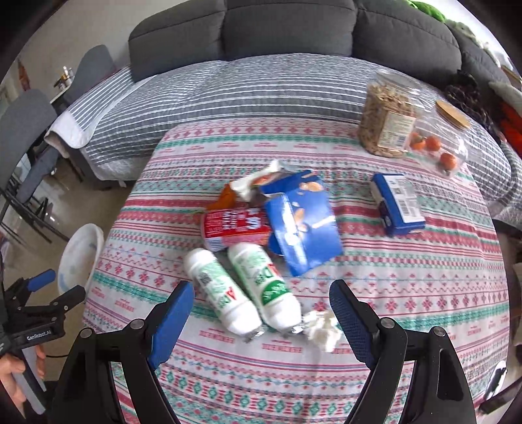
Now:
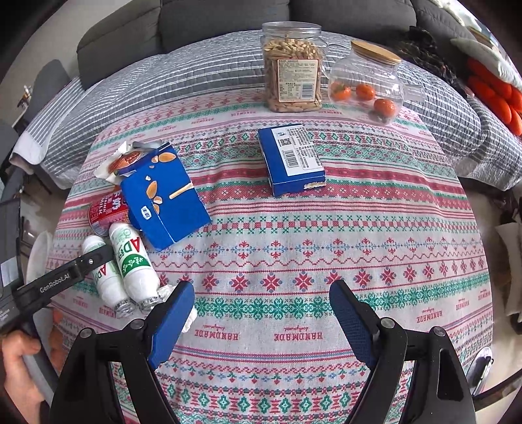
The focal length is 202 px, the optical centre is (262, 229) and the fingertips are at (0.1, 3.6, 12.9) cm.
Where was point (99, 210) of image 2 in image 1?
[223, 225]
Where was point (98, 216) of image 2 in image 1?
[222, 232]
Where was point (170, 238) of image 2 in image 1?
[308, 266]
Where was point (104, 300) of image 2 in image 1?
[232, 327]
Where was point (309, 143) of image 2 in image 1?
[413, 196]
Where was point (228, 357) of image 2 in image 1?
[359, 367]
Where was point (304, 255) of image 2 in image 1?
[411, 285]
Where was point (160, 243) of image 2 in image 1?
[298, 269]
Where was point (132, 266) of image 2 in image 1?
[278, 294]
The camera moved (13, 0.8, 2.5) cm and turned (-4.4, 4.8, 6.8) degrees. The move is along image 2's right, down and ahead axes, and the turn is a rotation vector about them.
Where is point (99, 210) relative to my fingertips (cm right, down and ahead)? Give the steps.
Same point in image 1: (223, 225)
Lens distortion: too large to triangulate
Depth ≈ 17.4 cm
Right of the camera ≈ -18.7 cm
Down from the camera ≈ -2.2 cm
Offset = (right, down, depth) − fingertips = (-18.7, -2.2, 17.4) − (0.1, 3.6, 12.9) = (-18.8, -5.8, 4.5) cm
Is that point where the fingertips would close? no
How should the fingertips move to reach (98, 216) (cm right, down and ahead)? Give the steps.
Same point in image 1: (222, 232)
Lens distortion: too large to triangulate
Depth ≈ 17.3 cm
Right of the camera ≈ -18.7 cm
Down from the camera ≈ -1.4 cm
Offset = (right, down, depth) − fingertips = (-18.7, -1.4, 17.3) − (0.1, 3.6, 12.9) = (-18.8, -5.0, 4.4) cm
Is that point where the fingertips would close? no
